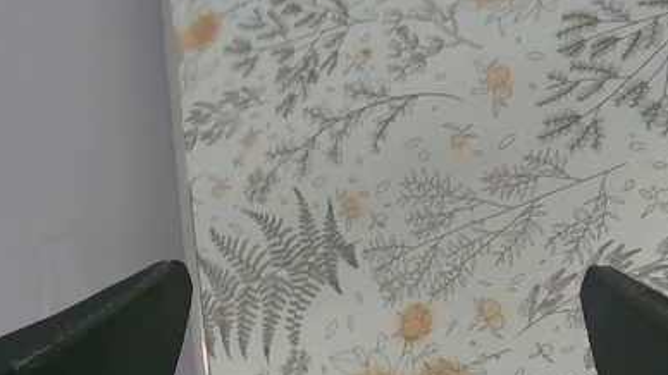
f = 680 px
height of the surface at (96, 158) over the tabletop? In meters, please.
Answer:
Approx. 0.042 meters
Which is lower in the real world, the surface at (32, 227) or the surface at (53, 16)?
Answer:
The surface at (53, 16)
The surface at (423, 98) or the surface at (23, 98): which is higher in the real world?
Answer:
The surface at (23, 98)
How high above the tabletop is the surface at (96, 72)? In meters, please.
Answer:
Approx. 0.037 meters
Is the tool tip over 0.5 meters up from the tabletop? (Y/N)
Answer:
N
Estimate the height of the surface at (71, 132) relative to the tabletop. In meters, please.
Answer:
Approx. 0.062 meters
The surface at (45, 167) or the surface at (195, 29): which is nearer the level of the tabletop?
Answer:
The surface at (195, 29)
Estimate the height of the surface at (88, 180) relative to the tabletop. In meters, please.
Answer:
Approx. 0.050 meters
